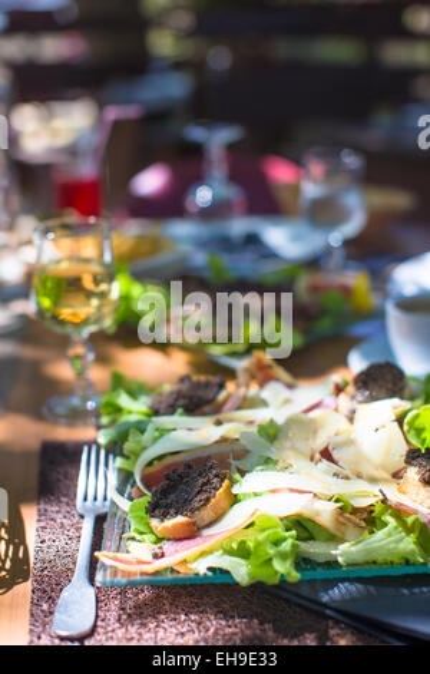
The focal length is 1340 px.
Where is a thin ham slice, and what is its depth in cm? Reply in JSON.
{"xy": [172, 549], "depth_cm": 90.1}
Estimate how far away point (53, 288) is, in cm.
123.3
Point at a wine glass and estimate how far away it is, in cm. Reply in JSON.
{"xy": [75, 301], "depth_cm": 123.8}
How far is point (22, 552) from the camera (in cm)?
97.0
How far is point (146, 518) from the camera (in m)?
0.939
